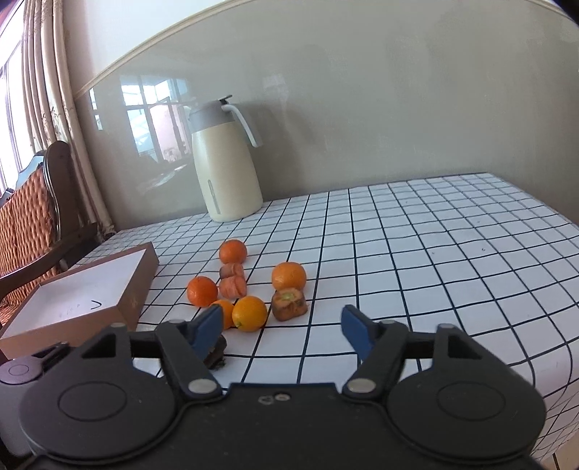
the black-gridded white tablecloth seen at (434, 253) or the shallow brown cardboard box seen at (83, 300) in front: black-gridded white tablecloth
the cream thermal jug seen at (226, 162) distance from viewpoint (mm): 547
distance from camera to the point at (133, 260) (mm): 456
depth to the point at (119, 335) (mm): 75
depth to the point at (171, 365) (mm): 64
camera range to the point at (61, 253) (mm): 624
